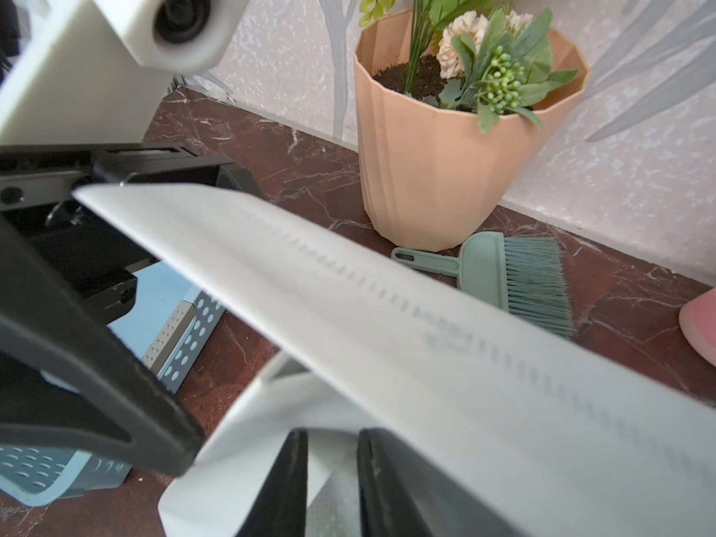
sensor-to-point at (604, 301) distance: 36.8 cm.
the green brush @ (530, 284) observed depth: 36.1 cm.
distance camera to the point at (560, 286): 36.1 cm.
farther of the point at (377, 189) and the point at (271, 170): The point at (271, 170).
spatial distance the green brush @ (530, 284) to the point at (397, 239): 15.7 cm.
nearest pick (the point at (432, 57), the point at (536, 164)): The point at (432, 57).
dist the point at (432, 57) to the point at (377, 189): 12.4 cm.
